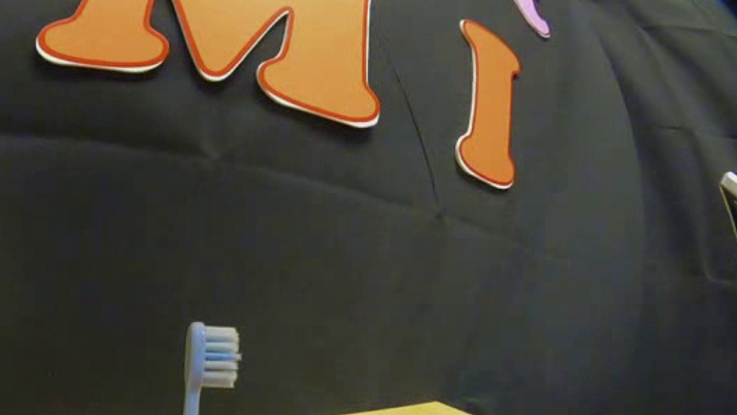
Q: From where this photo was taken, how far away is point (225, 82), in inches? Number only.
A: 16.3
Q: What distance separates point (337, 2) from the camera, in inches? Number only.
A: 19.7
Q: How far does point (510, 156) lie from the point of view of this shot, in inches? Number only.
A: 29.7
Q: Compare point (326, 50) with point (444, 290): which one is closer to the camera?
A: point (326, 50)
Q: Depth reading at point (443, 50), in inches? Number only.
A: 25.3
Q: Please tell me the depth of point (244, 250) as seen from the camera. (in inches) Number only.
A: 16.9
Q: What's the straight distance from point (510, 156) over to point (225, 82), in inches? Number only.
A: 20.3
